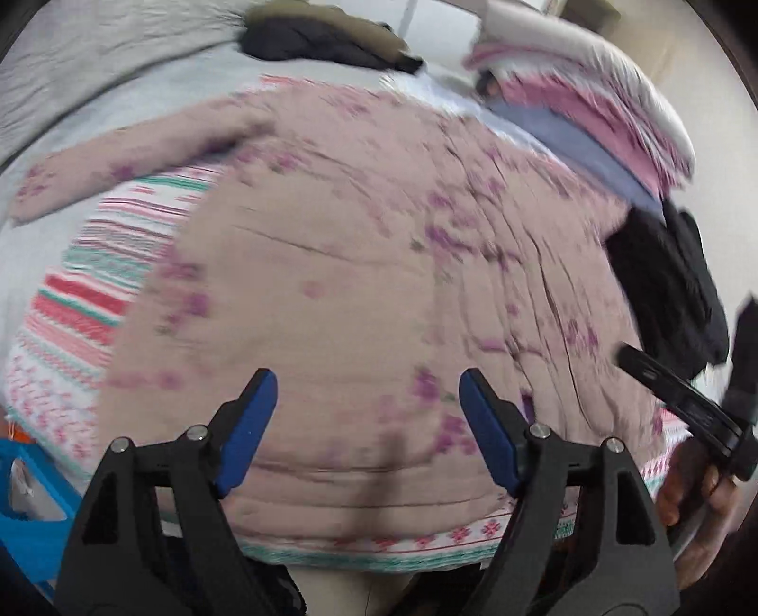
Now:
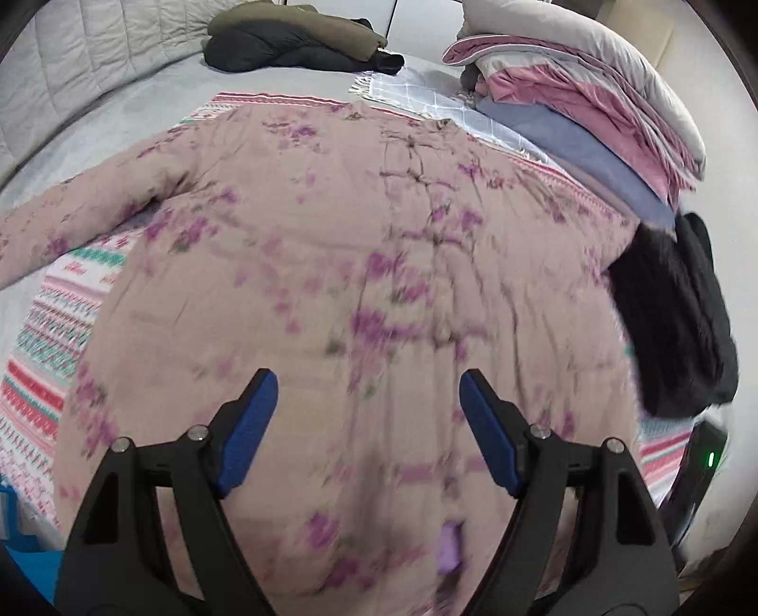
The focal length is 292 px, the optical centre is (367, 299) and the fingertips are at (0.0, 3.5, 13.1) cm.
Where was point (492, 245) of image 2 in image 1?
[514, 204]
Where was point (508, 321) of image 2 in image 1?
[534, 253]
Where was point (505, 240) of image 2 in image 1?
[524, 203]
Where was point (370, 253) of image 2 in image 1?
[430, 192]
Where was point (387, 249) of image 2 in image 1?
[441, 192]
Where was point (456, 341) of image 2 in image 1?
[500, 259]
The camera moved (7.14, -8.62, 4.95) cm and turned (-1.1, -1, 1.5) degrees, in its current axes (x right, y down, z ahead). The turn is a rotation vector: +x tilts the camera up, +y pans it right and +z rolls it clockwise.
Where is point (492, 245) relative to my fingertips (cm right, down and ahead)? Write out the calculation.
Same point in image 1: (514, 204)
Lens distortion: too large to triangulate
Depth ≈ 30.1 cm
Right of the camera ≈ 14.0 cm
Down from the camera ≈ -6.0 cm
From the fingertips = (right, down, depth) - fingertips = (14.0, -6.0, 30.1) - (0.0, 3.5, 13.1) = (14.0, -9.5, 17.0) cm
Between the fingers? no
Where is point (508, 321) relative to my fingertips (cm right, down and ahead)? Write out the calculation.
Same point in image 1: (534, 253)
Lens distortion: too large to triangulate
Depth ≈ 25.7 cm
Right of the camera ≈ 13.6 cm
Down from the camera ≈ 2.2 cm
From the fingertips = (right, down, depth) - fingertips = (13.6, 2.2, 25.7) - (0.0, 3.5, 13.1) = (13.6, -1.3, 12.6) cm
Between the fingers? no
